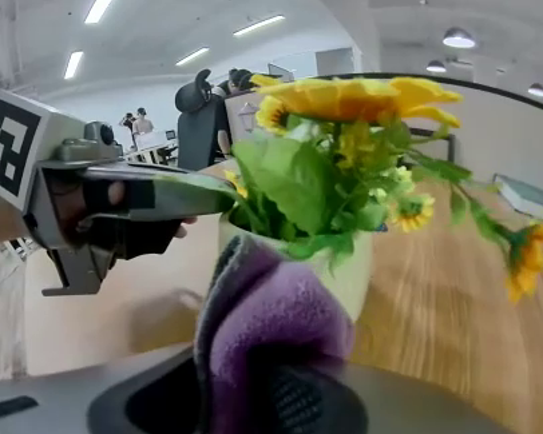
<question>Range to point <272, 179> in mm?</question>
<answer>94 millimeters</answer>
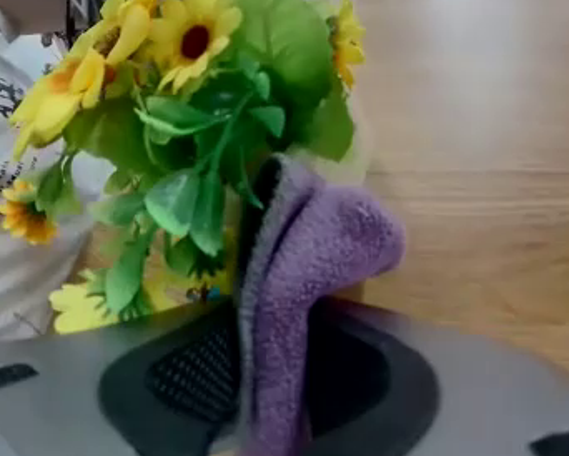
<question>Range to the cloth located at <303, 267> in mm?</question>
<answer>89 millimeters</answer>
